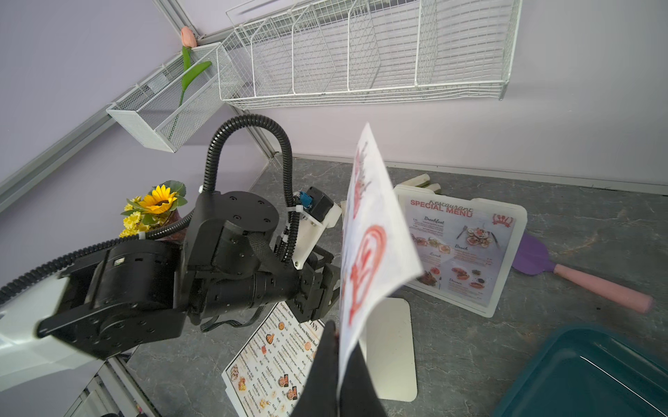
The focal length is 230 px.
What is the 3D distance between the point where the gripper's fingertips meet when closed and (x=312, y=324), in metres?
0.432

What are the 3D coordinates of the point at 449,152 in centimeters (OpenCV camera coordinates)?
(27.5, -11.4, 56.5)

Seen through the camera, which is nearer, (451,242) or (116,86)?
(451,242)

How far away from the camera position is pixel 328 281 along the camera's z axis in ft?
0.966

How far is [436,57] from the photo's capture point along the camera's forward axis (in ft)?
1.419

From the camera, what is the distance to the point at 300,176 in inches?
30.58

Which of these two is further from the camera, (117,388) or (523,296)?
(117,388)

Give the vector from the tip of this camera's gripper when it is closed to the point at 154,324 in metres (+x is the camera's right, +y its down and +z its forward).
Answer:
(-0.143, 0.038, 0.088)

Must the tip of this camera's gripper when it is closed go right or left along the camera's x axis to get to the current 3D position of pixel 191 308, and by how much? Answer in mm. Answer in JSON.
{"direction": "left", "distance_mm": 123}

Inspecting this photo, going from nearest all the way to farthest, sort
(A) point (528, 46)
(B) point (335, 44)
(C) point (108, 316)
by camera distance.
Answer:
(C) point (108, 316) < (A) point (528, 46) < (B) point (335, 44)

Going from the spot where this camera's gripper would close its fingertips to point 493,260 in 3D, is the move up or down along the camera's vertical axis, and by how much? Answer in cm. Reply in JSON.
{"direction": "down", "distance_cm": 2.5}

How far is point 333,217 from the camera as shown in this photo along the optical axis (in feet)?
0.978

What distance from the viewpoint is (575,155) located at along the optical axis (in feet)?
1.489

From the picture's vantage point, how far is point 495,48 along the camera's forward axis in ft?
1.277

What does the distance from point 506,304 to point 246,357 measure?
20.00 inches

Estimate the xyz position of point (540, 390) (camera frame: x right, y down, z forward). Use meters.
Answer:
(0.288, 0.248, 0.330)

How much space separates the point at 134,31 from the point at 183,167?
314 mm

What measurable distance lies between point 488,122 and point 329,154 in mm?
441

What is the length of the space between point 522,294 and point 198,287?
0.489 m

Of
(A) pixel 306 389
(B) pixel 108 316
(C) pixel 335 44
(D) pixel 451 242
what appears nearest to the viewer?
(A) pixel 306 389

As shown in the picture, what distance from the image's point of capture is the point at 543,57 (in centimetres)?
37.4

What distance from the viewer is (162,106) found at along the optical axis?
58.5 centimetres

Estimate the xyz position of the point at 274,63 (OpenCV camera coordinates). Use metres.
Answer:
(-0.157, -0.332, 0.598)

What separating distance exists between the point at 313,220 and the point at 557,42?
44.8 centimetres

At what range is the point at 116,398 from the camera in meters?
0.533

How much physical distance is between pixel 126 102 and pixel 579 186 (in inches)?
39.32

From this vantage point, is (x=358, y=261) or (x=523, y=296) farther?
(x=523, y=296)
